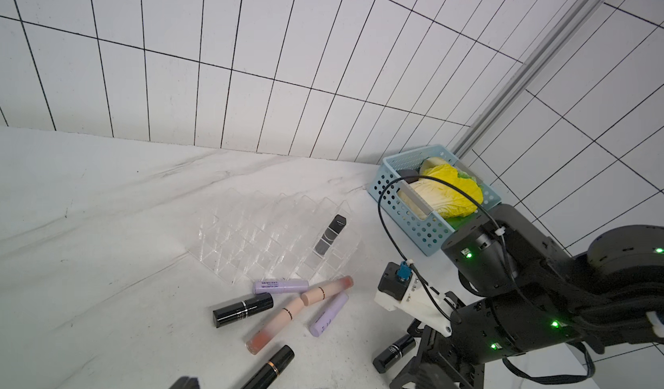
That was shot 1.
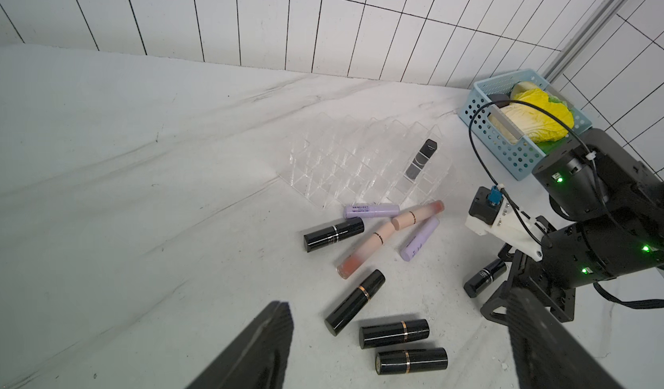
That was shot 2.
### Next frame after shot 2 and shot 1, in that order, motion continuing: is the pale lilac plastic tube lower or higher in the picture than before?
lower

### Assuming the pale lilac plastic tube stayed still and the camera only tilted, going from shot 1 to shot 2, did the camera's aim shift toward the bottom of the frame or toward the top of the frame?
toward the bottom of the frame

